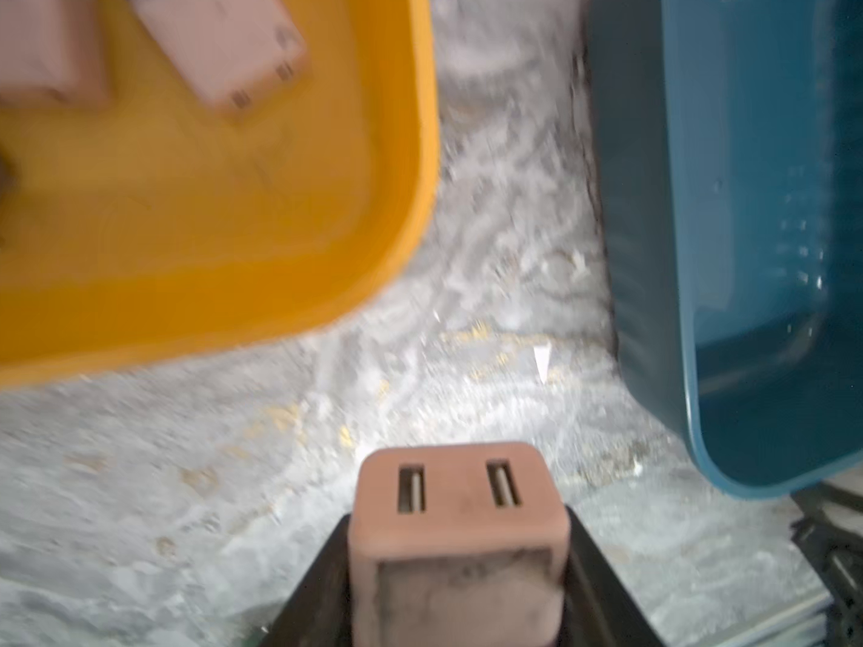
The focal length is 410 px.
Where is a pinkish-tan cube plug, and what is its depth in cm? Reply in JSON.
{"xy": [460, 528], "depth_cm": 6.8}
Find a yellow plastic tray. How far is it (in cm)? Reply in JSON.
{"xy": [189, 231], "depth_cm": 15.8}
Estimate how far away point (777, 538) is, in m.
0.280
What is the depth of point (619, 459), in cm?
23.2
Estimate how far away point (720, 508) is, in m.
0.260
